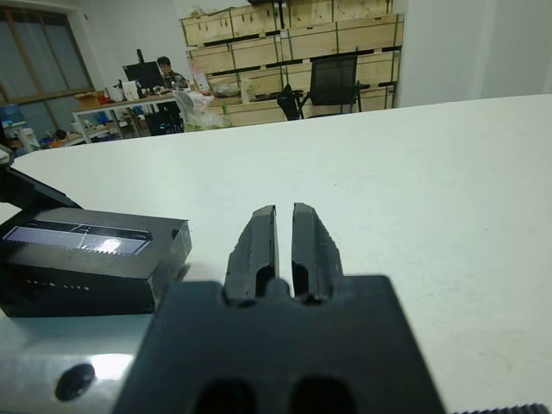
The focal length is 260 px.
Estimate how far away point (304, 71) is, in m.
2.484
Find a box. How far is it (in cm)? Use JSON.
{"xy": [73, 262], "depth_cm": 14.2}
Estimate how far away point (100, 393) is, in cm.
11.4
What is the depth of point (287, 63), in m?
2.495
